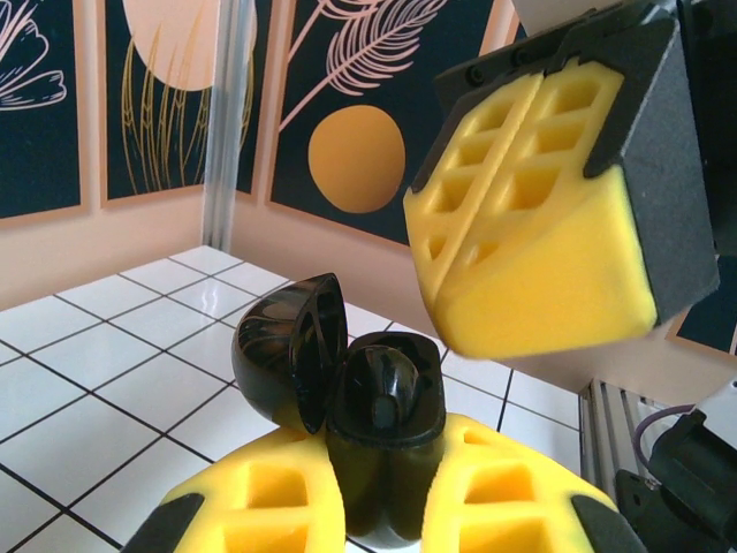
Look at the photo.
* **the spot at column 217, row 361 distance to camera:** 56 cm
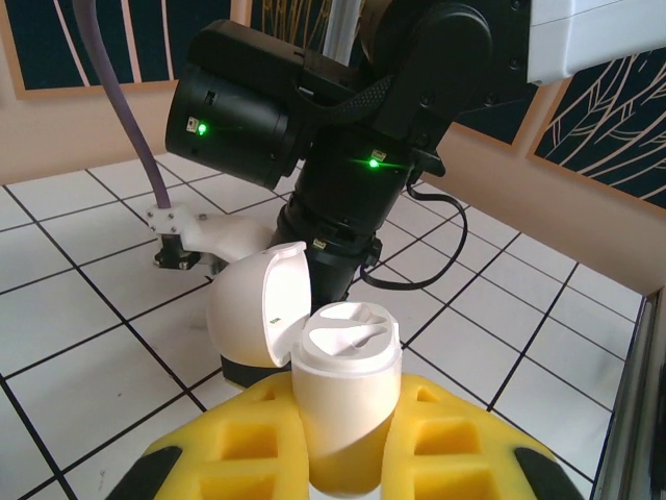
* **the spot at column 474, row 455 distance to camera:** 6 cm
